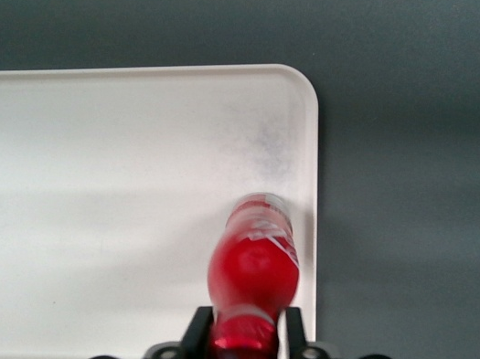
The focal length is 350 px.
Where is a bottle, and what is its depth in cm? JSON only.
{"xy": [254, 260], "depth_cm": 17.6}
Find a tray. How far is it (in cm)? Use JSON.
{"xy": [110, 174], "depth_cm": 30.2}
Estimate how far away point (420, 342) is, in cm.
31.5
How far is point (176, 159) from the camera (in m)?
0.297
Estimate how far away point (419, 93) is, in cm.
28.1
